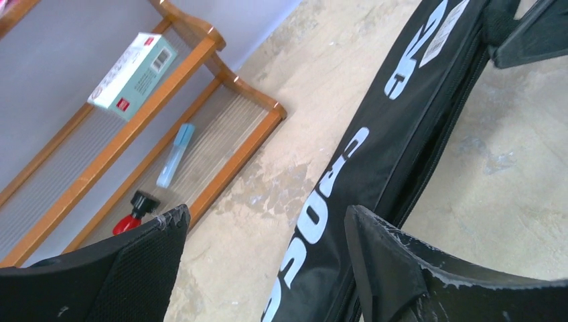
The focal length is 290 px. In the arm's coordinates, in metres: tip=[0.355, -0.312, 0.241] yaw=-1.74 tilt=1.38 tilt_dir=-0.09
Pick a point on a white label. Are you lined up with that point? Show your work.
White label: at (439, 41)
Spot straight below the gripper: (360, 277)
Gap right in the image ≈ 0.112 m
Gap up in the image ≈ 0.131 m
Image right, in the arm's axes = (cos(yaw), sin(yaw)) = (cos(-1.74), sin(-1.74)) = (-0.168, -0.986)
Image up, in the arm's axes = (-sin(yaw), cos(yaw)) = (0.986, -0.168)
Move = gap right × image right + gap up × image up = 0.112 × (-0.168, -0.986) + 0.131 × (0.986, -0.168) = (0.110, -0.132) m
New position = tip + move = (0.355, -0.312) + (0.110, -0.132) = (0.465, -0.444) m
Length of the move = √(0.110² + (-0.132)²) = 0.172 m
Lined up (within 0.02 m)? 0.172 ≥ 0.02, so no
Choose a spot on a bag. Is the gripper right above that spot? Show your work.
Bag: at (441, 82)
Spot straight below the gripper: (360, 277)
Gap right in the image ≈ 0.101 m
Gap up in the image ≈ 0.082 m
Image right, in the arm's axes = (cos(yaw), sin(yaw)) = (cos(-1.74), sin(-1.74)) = (-0.168, -0.986)
Image up, in the arm's axes = (-sin(yaw), cos(yaw)) = (0.986, -0.168)
Move = gap right × image right + gap up × image up = 0.101 × (-0.168, -0.986) + 0.082 × (0.986, -0.168) = (0.064, -0.113) m
New position = tip + move = (0.355, -0.312) + (0.064, -0.113) = (0.419, -0.425) m
Length of the move = √(0.064² + (-0.113)²) = 0.130 m
Lined up (within 0.02 m)? 0.130 ≥ 0.02, so no
